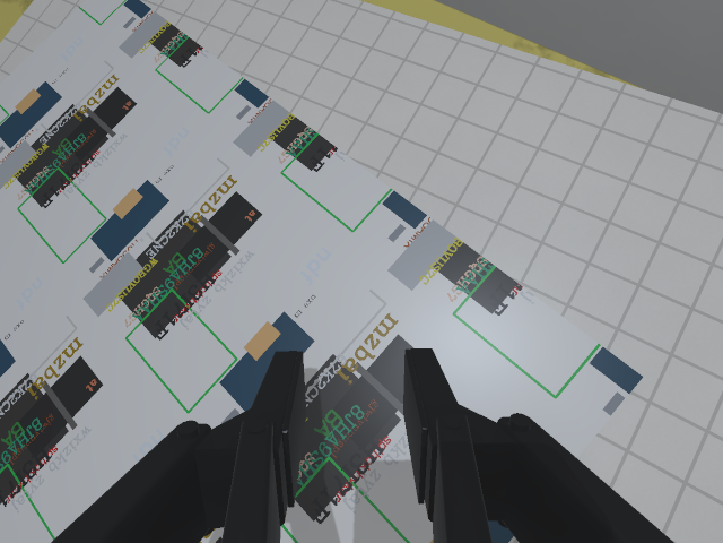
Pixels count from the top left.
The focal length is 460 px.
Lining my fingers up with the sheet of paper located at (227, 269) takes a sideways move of 4.8 cm to the left.
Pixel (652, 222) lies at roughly 15.1 cm from the camera.
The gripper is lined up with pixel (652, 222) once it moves 9.8 cm to the right and 4.4 cm up.
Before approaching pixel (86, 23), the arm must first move 13.2 cm to the left and 11.6 cm up.
